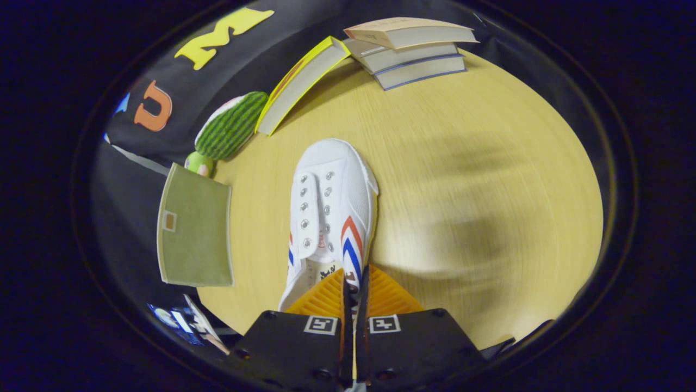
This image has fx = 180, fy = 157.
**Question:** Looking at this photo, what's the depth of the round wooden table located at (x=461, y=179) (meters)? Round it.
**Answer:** 0.15

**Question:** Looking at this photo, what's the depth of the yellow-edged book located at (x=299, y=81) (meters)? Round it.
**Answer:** 0.22

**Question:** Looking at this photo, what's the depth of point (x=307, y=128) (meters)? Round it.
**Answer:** 0.28

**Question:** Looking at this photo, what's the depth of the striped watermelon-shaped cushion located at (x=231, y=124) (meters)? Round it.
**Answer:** 0.31

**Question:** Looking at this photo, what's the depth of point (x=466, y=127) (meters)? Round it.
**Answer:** 0.16

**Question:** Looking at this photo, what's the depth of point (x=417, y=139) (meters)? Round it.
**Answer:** 0.19

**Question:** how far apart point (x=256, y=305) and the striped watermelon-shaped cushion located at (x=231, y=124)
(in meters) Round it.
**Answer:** 0.46

